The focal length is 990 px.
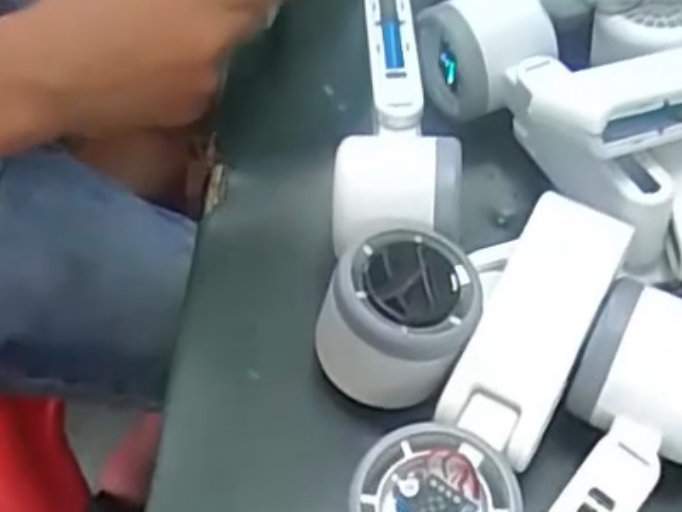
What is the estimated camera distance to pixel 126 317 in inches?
26.37

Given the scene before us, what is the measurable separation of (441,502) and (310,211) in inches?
5.88

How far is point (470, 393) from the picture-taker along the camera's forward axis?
1.235ft

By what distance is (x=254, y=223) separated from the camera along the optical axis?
1.467 ft

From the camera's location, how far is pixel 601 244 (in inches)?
14.86

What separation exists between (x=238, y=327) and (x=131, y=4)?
0.157 m

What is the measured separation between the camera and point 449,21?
473 millimetres

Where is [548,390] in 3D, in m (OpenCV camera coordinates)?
(0.078, 0.050, 0.374)

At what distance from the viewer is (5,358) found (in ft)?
2.113

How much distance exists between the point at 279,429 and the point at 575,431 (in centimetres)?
11.9

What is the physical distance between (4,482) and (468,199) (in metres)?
0.560

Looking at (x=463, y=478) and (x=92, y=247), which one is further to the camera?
(x=92, y=247)

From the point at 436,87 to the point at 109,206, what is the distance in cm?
30.7

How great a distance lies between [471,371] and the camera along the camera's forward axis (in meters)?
0.376

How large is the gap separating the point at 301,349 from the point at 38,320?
289 millimetres

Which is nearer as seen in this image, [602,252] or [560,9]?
[602,252]

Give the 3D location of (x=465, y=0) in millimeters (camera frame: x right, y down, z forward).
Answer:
(62, -127, 482)

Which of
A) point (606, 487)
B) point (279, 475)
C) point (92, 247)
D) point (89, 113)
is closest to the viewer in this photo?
point (606, 487)

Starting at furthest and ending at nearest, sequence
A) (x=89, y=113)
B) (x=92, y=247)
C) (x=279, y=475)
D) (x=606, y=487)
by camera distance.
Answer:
(x=92, y=247) → (x=89, y=113) → (x=279, y=475) → (x=606, y=487)

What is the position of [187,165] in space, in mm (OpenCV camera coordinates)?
(-137, -81, 885)

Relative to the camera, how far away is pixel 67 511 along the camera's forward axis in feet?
2.985

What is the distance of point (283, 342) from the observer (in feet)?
1.405

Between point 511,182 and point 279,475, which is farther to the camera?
point 511,182
